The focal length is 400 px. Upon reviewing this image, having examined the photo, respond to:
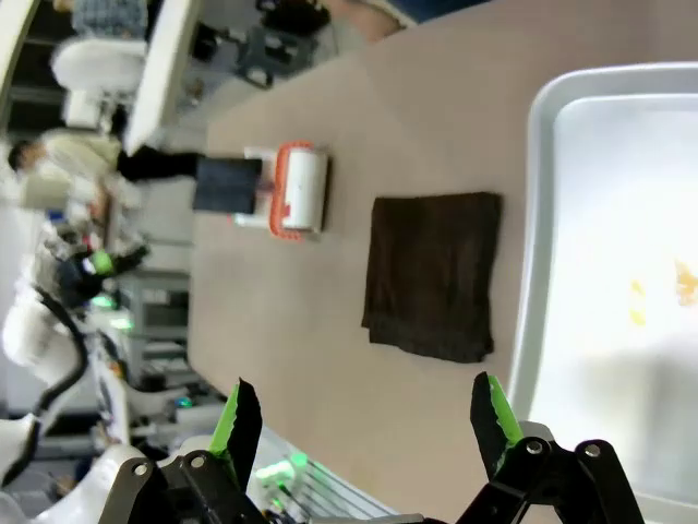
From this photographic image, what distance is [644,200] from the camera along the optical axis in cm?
25.0

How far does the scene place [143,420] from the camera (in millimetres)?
2050

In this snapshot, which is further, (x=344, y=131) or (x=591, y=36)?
(x=344, y=131)

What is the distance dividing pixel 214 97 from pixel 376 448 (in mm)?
3332

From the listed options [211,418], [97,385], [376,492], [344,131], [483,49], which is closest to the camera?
[483,49]

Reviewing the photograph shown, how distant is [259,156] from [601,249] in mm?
439

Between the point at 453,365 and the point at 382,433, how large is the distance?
5.19 inches

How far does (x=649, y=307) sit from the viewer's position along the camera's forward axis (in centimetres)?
24.5

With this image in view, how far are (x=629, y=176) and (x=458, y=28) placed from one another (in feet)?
0.836

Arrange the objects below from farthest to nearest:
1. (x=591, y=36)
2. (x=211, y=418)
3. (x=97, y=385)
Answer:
(x=97, y=385) > (x=211, y=418) > (x=591, y=36)

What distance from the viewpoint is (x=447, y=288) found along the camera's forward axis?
377 mm

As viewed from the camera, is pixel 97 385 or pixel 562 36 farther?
pixel 97 385

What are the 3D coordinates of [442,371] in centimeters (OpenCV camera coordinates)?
(9.4, 10.3, 38.8)

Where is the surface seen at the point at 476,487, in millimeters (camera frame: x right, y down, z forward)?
(126, 217, 344)

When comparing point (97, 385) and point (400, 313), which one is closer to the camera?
point (400, 313)

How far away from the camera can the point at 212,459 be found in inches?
3.60

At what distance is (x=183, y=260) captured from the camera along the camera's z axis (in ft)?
9.264

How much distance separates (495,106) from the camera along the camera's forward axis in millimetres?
354

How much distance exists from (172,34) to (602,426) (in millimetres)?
1934

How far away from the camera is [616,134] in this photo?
0.265 metres

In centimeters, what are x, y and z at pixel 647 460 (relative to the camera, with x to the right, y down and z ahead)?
(23.9, 15.2, 22.8)

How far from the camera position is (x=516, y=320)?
0.334 metres

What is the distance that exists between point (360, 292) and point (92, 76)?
3578 mm
